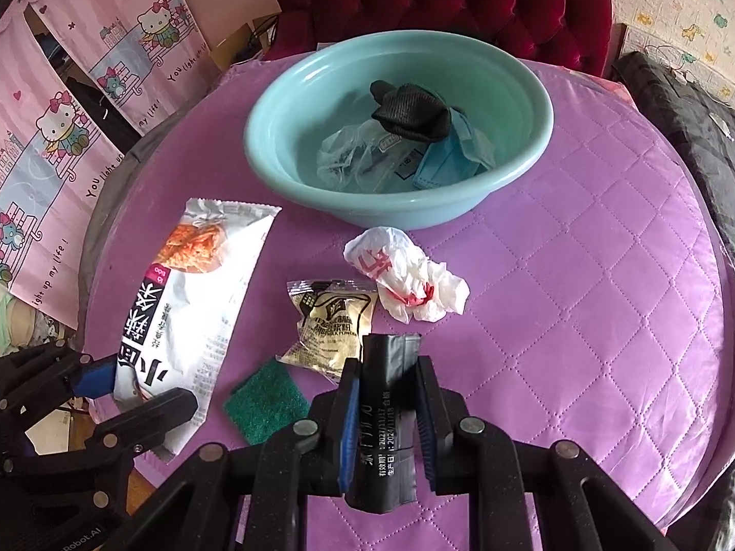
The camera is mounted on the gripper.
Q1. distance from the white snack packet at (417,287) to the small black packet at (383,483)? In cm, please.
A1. 13.9 centimeters

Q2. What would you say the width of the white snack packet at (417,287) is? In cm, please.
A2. 4.8 centimeters

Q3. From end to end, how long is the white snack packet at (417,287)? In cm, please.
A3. 8.5 centimeters

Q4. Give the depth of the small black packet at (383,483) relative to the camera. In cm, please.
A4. 10.3 centimeters

